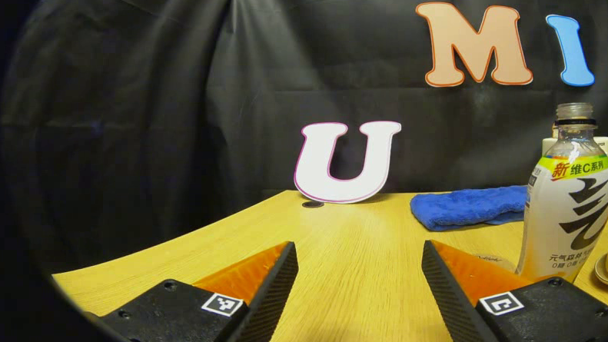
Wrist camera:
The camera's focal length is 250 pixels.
distance from camera to the spot at column 472, row 128? No need to be exact.

It's 57 cm away.

distance from camera to the spot at column 253, row 36? No need to be exact.

It's 70 cm away.

distance from camera to the spot at column 287, row 257? No need to be exact.

It's 14 cm away.

